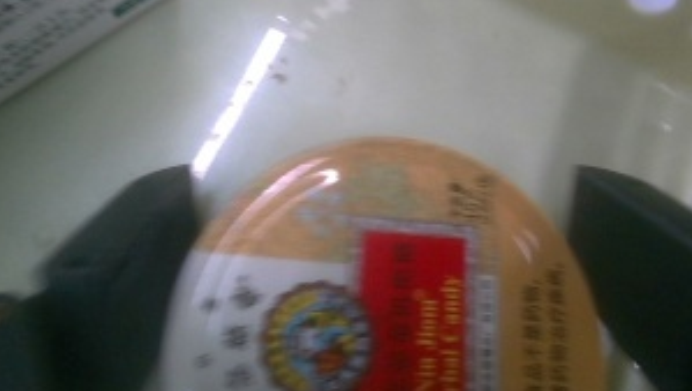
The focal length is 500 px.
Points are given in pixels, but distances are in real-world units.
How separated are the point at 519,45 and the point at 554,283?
0.062m

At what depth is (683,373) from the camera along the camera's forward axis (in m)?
0.068

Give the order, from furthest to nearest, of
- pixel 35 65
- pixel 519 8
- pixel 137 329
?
pixel 519 8 > pixel 35 65 > pixel 137 329

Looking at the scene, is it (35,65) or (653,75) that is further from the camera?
(653,75)

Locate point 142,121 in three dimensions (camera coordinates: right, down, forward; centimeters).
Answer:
(-4.4, -1.6, 10.7)

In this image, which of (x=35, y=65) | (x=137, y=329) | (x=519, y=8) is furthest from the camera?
(x=519, y=8)

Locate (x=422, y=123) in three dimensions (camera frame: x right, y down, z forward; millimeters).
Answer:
(17, -16, 114)

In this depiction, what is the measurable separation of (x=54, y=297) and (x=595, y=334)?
75 mm

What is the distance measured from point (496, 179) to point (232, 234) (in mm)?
46

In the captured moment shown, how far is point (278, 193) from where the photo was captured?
0.271 ft

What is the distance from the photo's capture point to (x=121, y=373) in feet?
0.212

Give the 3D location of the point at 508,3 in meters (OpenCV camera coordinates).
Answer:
(0.039, -0.047, 0.120)

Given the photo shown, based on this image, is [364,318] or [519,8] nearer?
[364,318]

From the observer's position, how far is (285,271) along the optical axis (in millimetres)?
80

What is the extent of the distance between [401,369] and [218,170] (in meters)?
0.056

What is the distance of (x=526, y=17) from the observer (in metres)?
0.121

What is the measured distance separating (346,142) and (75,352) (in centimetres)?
5.0

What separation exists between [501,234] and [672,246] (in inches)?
0.97

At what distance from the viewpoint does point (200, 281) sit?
78 millimetres

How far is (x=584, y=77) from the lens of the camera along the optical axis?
0.394 ft

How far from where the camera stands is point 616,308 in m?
0.082

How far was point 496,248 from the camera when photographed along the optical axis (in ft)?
0.280

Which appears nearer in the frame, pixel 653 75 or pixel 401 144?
pixel 401 144
